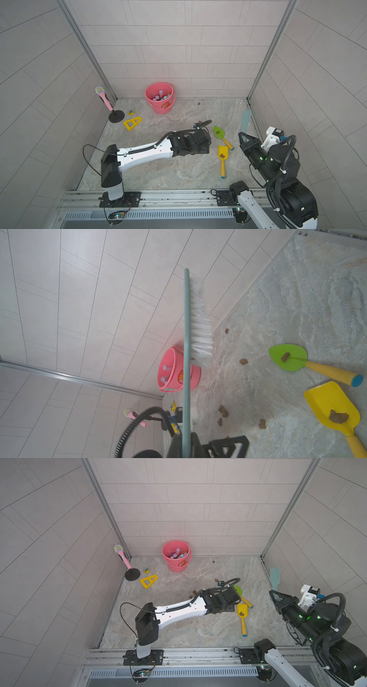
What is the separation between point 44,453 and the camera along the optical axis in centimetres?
64.0

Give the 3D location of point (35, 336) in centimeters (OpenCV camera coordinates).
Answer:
(-71.3, -2.8, 71.0)

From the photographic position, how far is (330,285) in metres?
0.397

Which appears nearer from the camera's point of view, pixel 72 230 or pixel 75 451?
pixel 72 230

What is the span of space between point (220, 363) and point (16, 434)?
989 millimetres

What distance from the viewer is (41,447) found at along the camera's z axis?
2.131 feet

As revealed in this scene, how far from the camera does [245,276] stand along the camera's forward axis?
26.48 inches

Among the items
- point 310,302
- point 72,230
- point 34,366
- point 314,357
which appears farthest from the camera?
point 34,366

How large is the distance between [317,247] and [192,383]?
2.148 feet

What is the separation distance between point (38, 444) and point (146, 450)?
2.693 ft

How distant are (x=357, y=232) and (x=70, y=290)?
0.917 metres

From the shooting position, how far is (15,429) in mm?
653

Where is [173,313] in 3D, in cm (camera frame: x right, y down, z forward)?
(-4.8, -13.4, 72.5)

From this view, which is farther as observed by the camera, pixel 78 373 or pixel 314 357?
pixel 78 373

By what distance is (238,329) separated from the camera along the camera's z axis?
63.3 centimetres

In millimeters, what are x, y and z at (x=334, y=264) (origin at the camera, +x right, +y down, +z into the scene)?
(406, -195, 407)

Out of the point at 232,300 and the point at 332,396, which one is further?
the point at 232,300

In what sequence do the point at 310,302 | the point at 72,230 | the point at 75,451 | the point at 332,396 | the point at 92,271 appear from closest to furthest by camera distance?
the point at 332,396, the point at 310,302, the point at 72,230, the point at 92,271, the point at 75,451

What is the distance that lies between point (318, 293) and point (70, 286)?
846 mm

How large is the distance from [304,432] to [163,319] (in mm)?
642

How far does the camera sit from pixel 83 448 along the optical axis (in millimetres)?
718

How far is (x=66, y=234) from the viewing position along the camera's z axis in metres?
0.510

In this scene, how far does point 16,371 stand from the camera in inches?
31.74
